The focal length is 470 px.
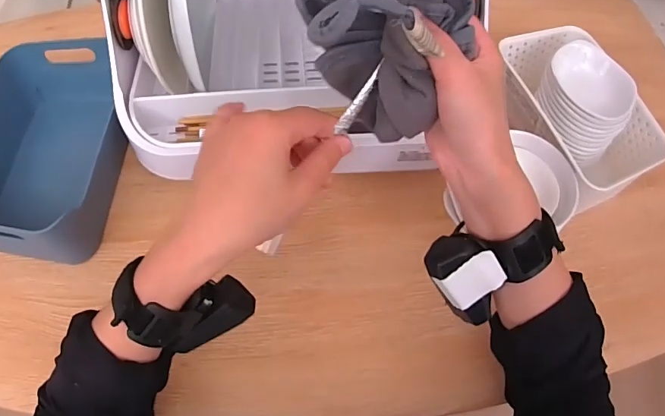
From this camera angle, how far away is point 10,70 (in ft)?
1.434

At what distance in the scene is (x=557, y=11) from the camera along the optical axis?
2.167ft

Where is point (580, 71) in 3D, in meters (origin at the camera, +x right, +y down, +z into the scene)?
(0.271, -0.132, 0.431)

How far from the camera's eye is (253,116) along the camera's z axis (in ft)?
0.867

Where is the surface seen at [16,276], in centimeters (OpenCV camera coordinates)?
(-33.0, 8.4, 41.2)

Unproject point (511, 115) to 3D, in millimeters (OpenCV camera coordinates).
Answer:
(200, -94, 479)

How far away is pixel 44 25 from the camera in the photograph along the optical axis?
2.021 feet

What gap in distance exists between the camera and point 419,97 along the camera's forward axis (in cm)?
28.8

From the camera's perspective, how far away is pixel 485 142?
27.6 cm

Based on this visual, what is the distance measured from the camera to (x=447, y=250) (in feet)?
1.009

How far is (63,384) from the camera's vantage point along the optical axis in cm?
28.2

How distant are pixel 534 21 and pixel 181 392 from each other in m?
0.686

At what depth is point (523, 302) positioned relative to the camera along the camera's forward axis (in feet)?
1.073
